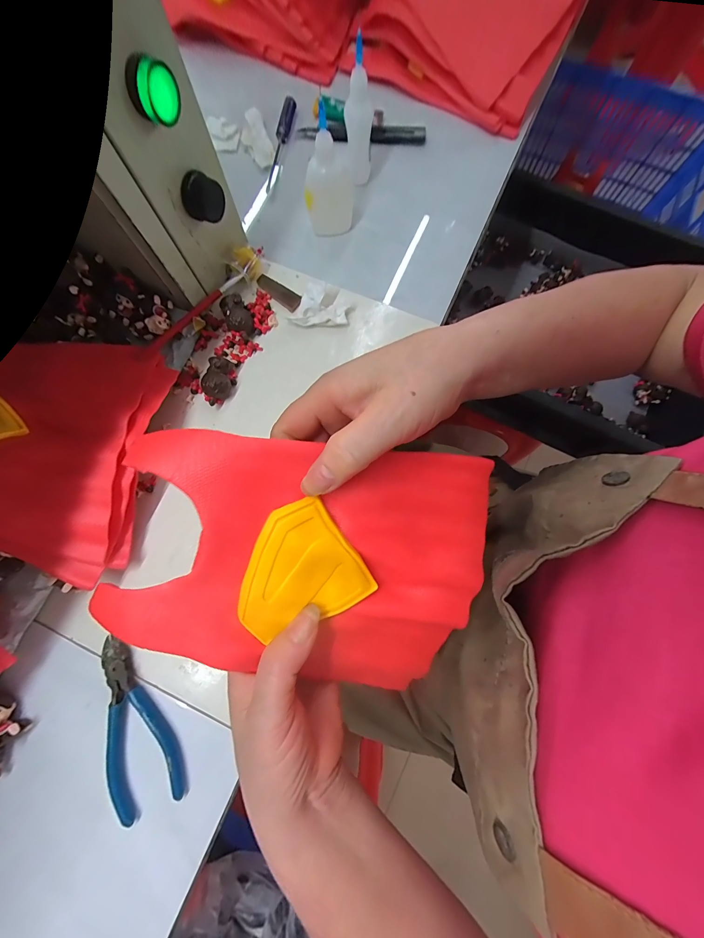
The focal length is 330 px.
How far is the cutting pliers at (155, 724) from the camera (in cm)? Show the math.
Opposite edges: (102, 646), (136, 820)
Real size across the view: about 13.7 cm
Apparent size = sqrt((136 - 102)^2 + (820 - 646)^2) = 177 px
Depth = focal length * real size / apparent size = 330 * 13.7 / 177 = 25.5 cm
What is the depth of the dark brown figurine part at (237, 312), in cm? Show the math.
Opposite edges: (232, 293), (248, 337)
Real size across the view: about 4.6 cm
Apparent size = sqrt((248 - 232)^2 + (337 - 293)^2) = 47 px
Depth = focal length * real size / apparent size = 330 * 4.6 / 47 = 32.3 cm
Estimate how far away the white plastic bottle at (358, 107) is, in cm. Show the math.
Opposite edges: (358, 28), (358, 186)
Real size across the view: about 15.0 cm
Apparent size = 186 - 28 = 158 px
Depth = focal length * real size / apparent size = 330 * 15.0 / 158 = 31.3 cm
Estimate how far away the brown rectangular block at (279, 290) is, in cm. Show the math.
Opposite edges: (257, 278), (299, 306)
Real size across the view: about 5.0 cm
Apparent size = sqrt((299 - 257)^2 + (306 - 278)^2) = 50 px
Depth = focal length * real size / apparent size = 330 * 5.0 / 50 = 33.0 cm
